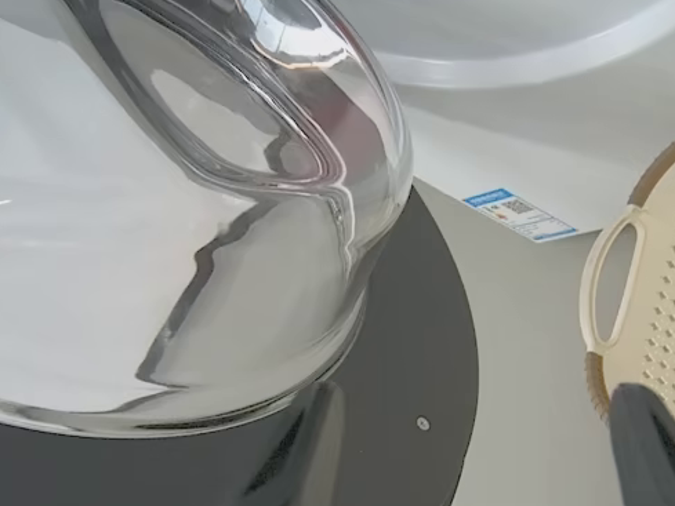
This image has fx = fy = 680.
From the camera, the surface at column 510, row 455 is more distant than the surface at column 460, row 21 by 7.4 inches.
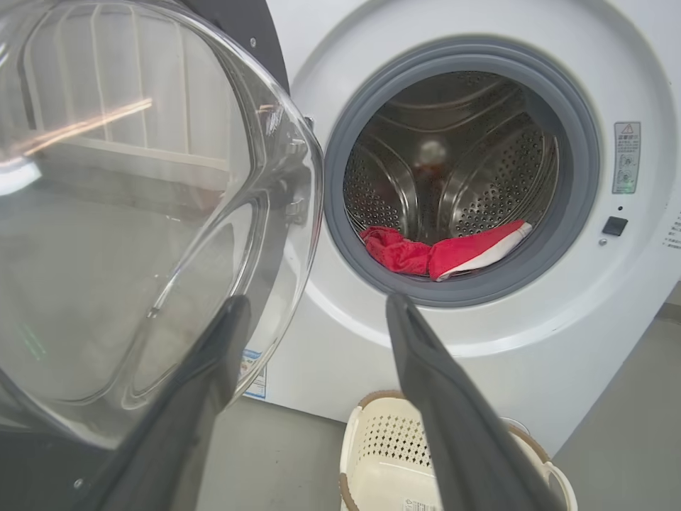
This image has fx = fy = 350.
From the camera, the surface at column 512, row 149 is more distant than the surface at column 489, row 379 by 4.6 inches.
